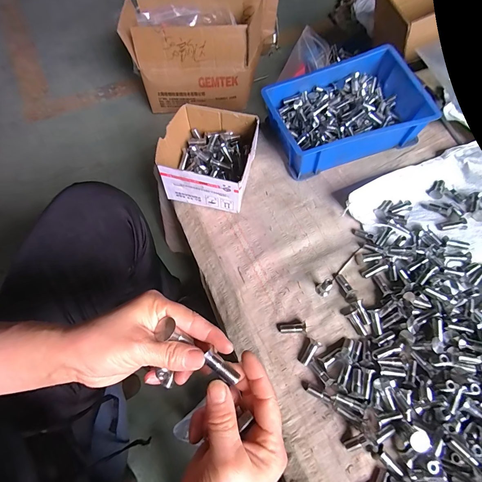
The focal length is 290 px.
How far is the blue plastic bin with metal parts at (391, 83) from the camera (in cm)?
52.8
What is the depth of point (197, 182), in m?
0.453
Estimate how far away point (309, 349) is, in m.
0.378
